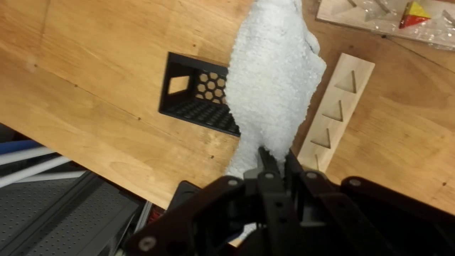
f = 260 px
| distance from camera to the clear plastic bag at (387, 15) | 0.374 meters |
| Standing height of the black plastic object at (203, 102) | 0.131 meters |
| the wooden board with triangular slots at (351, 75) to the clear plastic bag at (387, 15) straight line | 0.092 meters |
